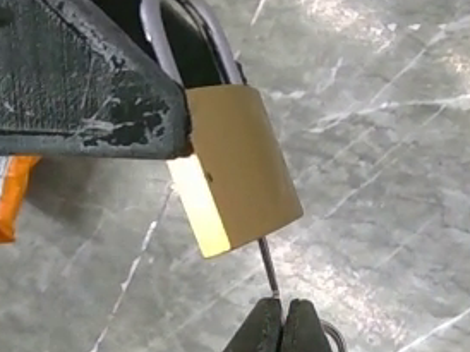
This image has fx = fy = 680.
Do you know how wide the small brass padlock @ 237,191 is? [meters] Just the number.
0.024
